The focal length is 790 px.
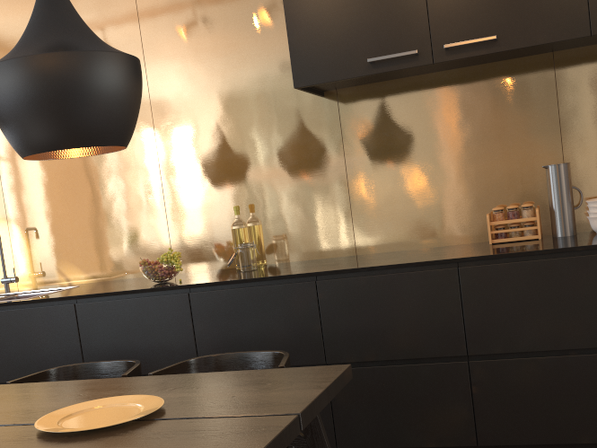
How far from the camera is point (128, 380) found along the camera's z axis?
8.79 ft

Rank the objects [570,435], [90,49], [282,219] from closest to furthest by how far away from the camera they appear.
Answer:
[90,49]
[570,435]
[282,219]

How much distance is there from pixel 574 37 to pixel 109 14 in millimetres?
2536

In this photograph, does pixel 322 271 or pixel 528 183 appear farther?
pixel 528 183

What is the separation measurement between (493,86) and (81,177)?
2373 millimetres

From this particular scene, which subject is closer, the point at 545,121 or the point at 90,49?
the point at 90,49

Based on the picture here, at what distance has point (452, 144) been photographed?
4.01 m

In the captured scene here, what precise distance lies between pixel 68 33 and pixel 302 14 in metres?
1.83

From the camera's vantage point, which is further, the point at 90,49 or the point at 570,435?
the point at 570,435

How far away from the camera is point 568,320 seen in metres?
3.22

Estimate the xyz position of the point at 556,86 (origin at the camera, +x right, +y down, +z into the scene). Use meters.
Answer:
(1.24, -0.66, 3.86)

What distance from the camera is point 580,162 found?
3829 mm

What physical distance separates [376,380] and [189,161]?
1.71 metres

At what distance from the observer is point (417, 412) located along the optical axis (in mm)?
3429

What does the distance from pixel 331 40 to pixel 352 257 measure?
110 cm

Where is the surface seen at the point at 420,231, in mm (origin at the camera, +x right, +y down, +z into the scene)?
(626, 38, 4081)

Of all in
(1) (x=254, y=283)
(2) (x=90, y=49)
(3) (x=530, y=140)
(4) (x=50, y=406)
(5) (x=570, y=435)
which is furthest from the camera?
(3) (x=530, y=140)

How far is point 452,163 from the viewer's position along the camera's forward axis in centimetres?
401

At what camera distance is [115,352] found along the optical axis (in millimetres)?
3867

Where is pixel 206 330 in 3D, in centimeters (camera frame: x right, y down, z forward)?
(-43, 50, 371)

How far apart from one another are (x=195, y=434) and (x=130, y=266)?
2804 mm

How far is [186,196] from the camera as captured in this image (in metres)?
4.47

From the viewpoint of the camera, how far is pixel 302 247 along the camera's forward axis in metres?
4.28
